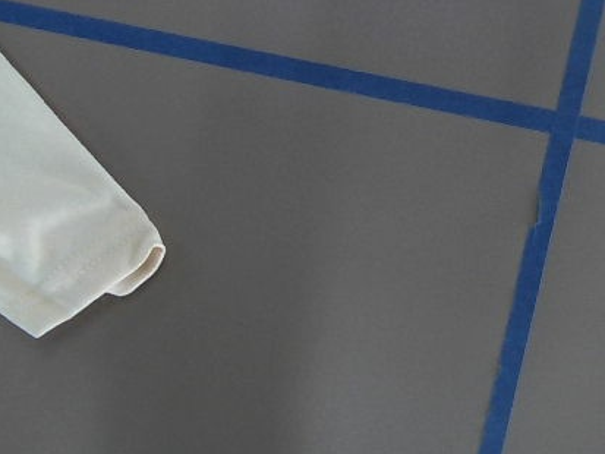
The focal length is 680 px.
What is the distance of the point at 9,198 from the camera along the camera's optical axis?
0.294 m

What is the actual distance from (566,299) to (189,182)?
172 mm

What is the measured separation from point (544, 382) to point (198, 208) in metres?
0.170

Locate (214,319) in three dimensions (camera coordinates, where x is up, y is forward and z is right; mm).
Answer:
(-42, 304, -39)

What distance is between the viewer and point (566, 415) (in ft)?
0.976

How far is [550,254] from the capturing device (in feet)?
0.963

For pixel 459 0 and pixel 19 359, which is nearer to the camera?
pixel 459 0

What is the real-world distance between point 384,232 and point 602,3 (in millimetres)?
135

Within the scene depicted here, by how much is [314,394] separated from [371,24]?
165mm

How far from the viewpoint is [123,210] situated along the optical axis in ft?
0.964

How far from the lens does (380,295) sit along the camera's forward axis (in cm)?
29.9

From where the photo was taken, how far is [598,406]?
0.297m

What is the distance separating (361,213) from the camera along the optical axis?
0.975ft

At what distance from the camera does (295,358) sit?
30.2 centimetres

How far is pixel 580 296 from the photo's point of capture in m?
0.294

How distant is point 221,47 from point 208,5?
2.0cm

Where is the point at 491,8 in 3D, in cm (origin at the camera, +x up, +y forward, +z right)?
(9.4, 28.9, 8.1)

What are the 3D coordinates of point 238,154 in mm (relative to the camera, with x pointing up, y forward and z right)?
(32, 299, -28)

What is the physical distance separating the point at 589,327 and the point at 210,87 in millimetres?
196
